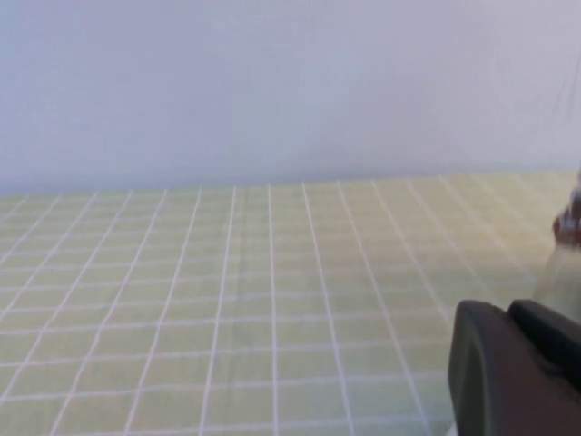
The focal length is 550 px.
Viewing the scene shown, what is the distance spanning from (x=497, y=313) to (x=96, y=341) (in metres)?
0.402

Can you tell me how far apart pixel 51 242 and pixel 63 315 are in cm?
17.0

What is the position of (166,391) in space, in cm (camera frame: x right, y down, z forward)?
(-8.5, 11.7, 38.9)

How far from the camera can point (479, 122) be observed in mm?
747

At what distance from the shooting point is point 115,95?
2.331 feet

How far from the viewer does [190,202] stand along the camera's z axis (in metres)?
0.723

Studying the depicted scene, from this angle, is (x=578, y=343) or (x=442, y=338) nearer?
(x=578, y=343)

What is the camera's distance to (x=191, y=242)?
609 mm

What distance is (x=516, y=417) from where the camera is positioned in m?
0.065

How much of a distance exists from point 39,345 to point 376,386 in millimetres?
269

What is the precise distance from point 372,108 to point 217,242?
0.945 feet

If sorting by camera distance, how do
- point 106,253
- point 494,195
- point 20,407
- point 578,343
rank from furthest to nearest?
point 494,195 → point 106,253 → point 20,407 → point 578,343

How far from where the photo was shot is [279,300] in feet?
1.610

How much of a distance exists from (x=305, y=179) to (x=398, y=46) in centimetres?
21.2

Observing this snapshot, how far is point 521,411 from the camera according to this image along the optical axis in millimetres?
67

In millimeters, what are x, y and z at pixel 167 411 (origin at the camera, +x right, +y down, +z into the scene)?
(-80, 125, 370)

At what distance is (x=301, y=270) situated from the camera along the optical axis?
0.539 metres

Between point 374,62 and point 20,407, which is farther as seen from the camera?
point 374,62

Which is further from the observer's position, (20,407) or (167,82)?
(167,82)

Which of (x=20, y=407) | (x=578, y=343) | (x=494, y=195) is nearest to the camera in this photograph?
(x=578, y=343)

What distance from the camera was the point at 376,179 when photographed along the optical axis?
2.533 feet

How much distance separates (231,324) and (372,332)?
117 millimetres

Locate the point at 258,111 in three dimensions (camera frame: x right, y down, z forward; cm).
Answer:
(-3.8, -15.1, 72.6)
